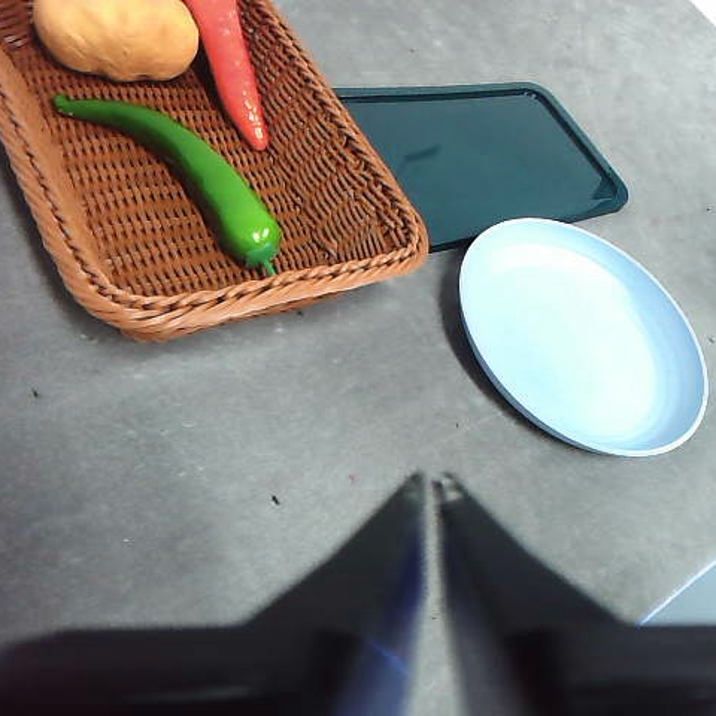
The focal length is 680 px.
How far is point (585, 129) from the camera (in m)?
0.671
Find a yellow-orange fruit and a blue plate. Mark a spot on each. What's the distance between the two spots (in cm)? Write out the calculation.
Yellow-orange fruit: pixel (115, 36), depth: about 39.8 cm
Blue plate: pixel (583, 336), depth: about 49.8 cm
Gap across the image: about 34.3 cm
Depth gap = 49.8 - 39.8 = 10.0 cm
Total distance = sqrt(gap across the image^2 + depth gap^2) = sqrt(34.3^2 + 10.0^2) = 35.7 cm
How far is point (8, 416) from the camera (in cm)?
31.0
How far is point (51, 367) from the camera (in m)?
0.330
